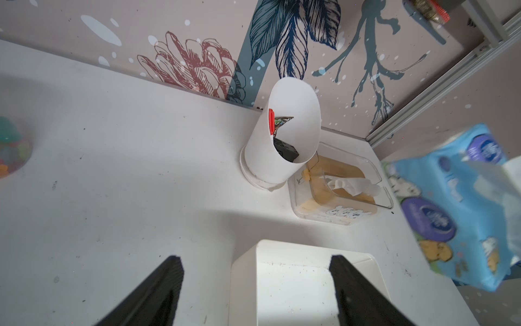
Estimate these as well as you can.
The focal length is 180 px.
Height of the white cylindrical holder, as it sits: 171 millimeters
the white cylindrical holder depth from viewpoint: 332 millimeters
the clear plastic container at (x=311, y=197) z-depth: 347 millimeters
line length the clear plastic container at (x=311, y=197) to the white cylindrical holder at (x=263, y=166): 110 millimeters
